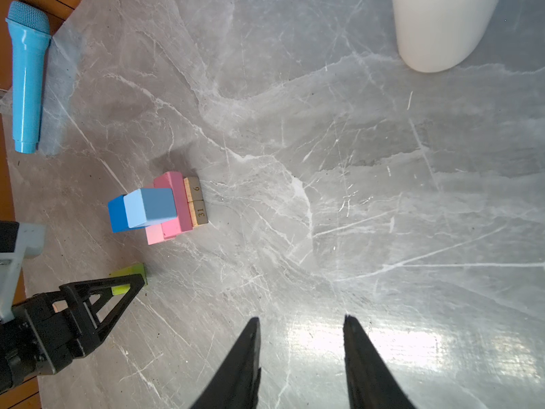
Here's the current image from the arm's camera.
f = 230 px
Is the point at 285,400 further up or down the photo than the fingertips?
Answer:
Down.
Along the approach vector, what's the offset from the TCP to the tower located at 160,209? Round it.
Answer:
About 13 cm.
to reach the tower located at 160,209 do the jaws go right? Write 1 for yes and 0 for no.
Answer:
0
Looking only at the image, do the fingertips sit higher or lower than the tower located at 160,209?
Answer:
Lower.
